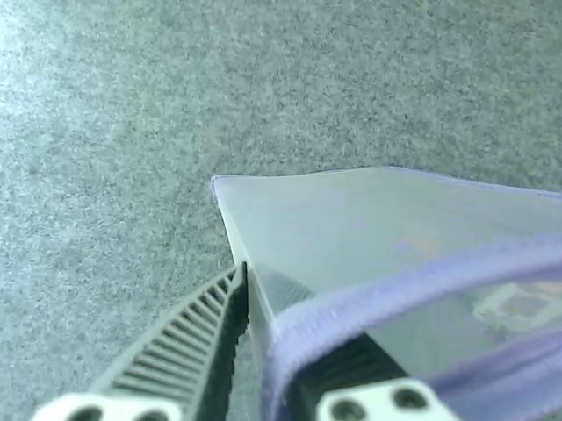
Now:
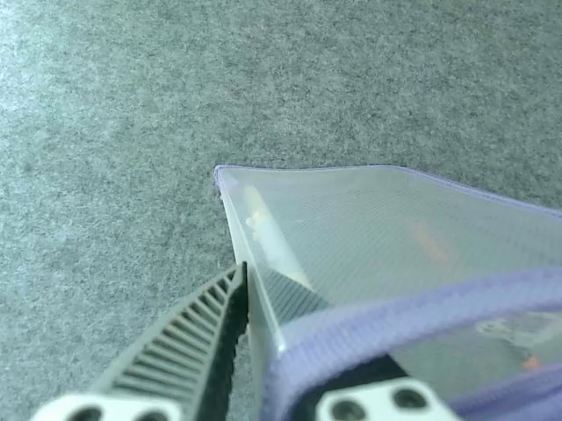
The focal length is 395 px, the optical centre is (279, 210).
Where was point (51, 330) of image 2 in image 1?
[55, 329]
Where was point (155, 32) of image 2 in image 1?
[157, 38]
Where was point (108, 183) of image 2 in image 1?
[111, 186]
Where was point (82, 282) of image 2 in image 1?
[86, 282]
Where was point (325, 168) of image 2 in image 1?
[322, 172]
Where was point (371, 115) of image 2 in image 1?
[367, 119]
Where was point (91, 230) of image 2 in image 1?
[94, 231]
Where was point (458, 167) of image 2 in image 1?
[453, 170]
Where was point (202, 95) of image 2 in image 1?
[202, 99]
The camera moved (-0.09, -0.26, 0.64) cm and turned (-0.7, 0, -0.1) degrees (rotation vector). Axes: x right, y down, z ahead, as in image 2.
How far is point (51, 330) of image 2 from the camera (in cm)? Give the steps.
Match in image 1: (55, 329)
Lens distortion: small
Without the rotation = (55, 329) rotated by (0.7, 0, 0.1) degrees = (56, 323)
Parallax in y = 323 - 330 = -7 px, too small to triangulate
Depth ≈ 24.3 cm
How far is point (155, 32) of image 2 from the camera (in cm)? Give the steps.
Match in image 1: (157, 38)
Lens distortion: small
Without the rotation = (157, 38) rotated by (0.7, 0, 0.1) degrees = (157, 32)
Parallax in x = 157 - 155 = 2 px, too small to triangulate
Depth ≈ 29.9 cm
